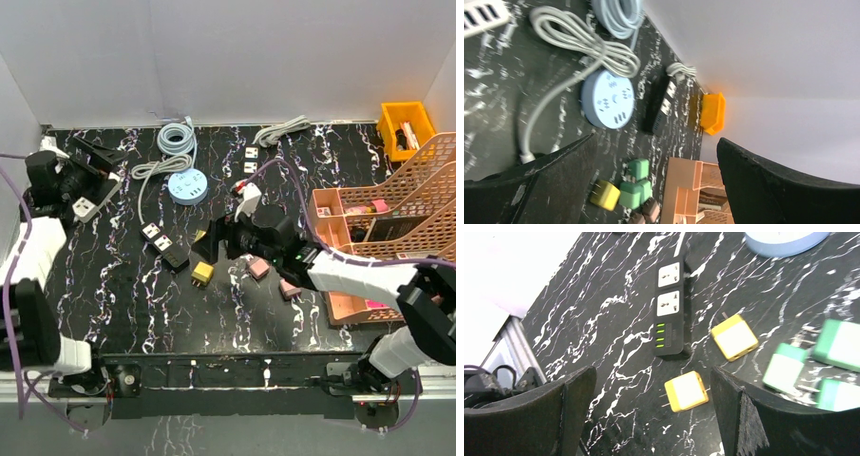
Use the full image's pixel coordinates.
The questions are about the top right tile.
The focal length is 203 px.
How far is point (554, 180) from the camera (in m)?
0.089
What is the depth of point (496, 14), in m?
0.224
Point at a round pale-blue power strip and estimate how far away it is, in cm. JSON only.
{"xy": [606, 99], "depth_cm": 34.6}
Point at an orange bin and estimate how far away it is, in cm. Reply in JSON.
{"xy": [711, 114], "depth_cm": 88.3}
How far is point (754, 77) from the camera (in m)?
0.755
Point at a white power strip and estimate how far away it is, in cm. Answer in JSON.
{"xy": [480, 17], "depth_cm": 21.2}
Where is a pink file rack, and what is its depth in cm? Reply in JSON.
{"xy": [682, 187], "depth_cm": 59.4}
